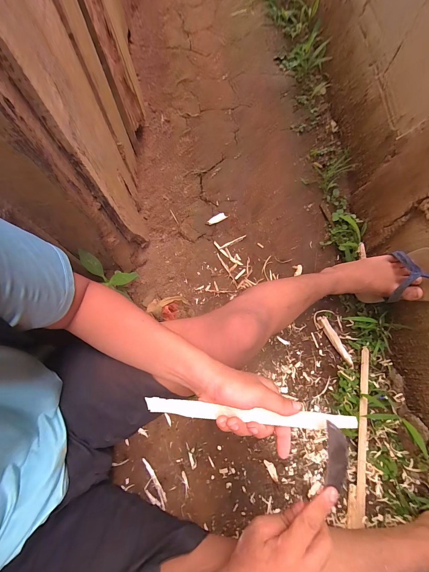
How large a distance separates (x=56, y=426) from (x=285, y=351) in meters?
0.493

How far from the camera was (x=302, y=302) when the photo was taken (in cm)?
49.0

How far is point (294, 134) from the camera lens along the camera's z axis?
34.01 inches

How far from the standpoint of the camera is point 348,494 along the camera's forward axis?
513 mm

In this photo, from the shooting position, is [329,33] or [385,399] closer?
[385,399]

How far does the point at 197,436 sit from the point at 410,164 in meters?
0.725

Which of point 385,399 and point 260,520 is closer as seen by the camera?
point 260,520

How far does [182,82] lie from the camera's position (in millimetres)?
924

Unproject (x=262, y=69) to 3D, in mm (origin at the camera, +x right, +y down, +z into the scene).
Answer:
(169, -755, 970)

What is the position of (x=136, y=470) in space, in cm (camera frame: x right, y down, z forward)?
(-15.6, 36.8, 49.5)

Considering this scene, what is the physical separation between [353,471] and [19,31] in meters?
0.838

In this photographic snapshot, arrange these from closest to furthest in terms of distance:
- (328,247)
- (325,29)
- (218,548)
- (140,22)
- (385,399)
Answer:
(218,548)
(385,399)
(328,247)
(325,29)
(140,22)

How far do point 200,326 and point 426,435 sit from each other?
0.563m

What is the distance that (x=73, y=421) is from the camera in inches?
14.30

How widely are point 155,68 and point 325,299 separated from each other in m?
0.925

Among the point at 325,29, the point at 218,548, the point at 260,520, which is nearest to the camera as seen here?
the point at 260,520

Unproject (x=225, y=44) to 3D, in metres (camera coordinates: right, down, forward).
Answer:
(0.039, -0.873, 1.012)

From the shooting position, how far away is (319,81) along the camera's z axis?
3.125 feet

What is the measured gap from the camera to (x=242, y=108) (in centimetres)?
90.7

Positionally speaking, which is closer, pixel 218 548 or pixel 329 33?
pixel 218 548

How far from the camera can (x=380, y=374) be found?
620mm

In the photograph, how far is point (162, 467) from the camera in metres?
0.507

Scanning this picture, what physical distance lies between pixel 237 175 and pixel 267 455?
0.733 m
